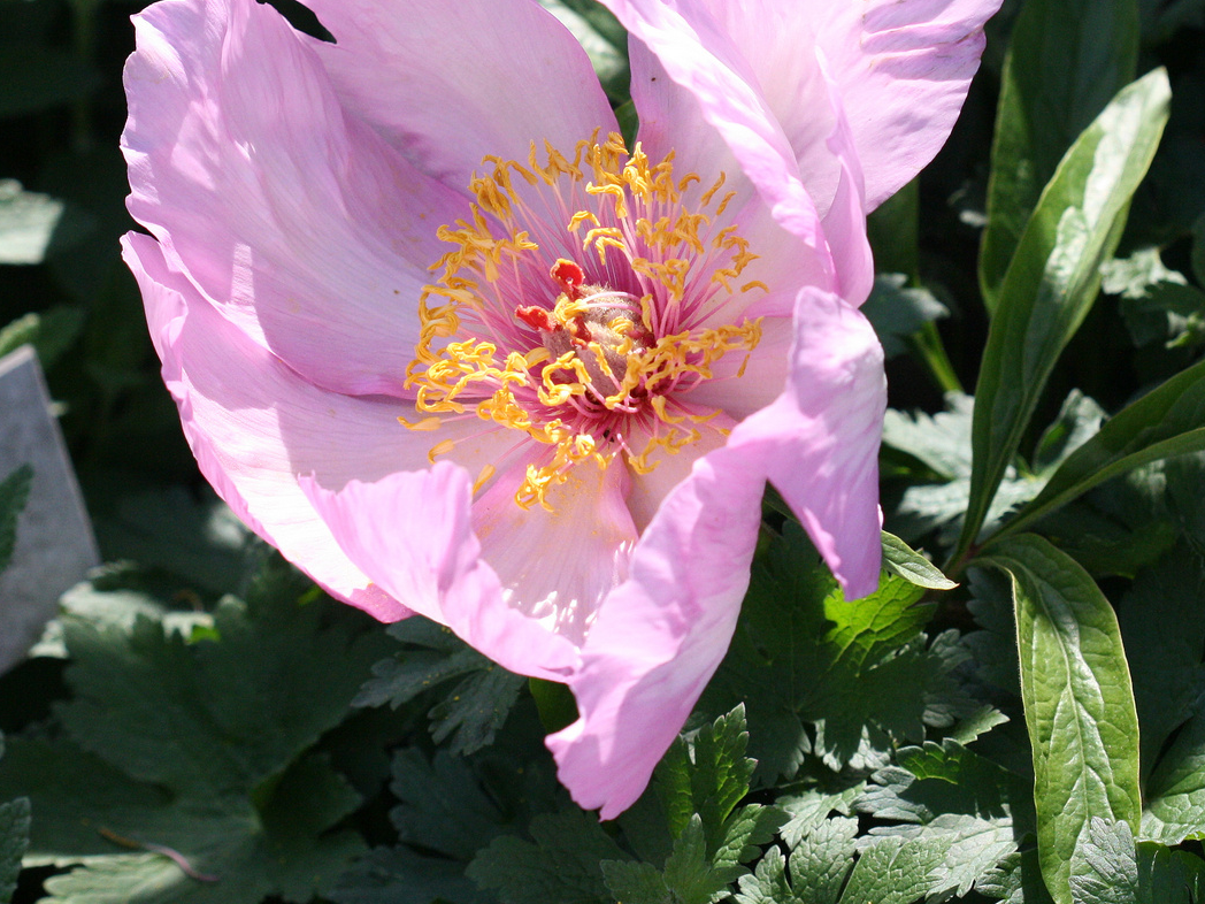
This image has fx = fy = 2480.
the pink petal at <276, 192>–the pointed green leaf at <1057, 275> distance (inches) = 4
